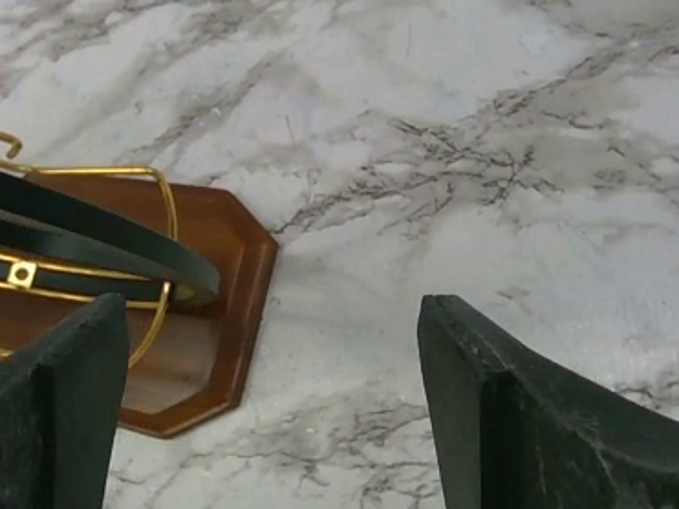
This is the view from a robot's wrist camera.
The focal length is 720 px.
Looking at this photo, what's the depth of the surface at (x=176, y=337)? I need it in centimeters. Estimated at 38.3 centimeters.
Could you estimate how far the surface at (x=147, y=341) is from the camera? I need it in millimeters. The camera is 365 millimeters from the surface at (x=147, y=341).
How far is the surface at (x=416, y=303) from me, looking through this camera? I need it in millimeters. Roughly 360 millimeters from the viewpoint.
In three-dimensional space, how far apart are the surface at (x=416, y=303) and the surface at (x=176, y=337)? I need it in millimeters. Roughly 128 millimeters.
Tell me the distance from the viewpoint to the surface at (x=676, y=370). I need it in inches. Approximately 12.5 inches.
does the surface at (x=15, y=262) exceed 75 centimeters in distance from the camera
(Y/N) N
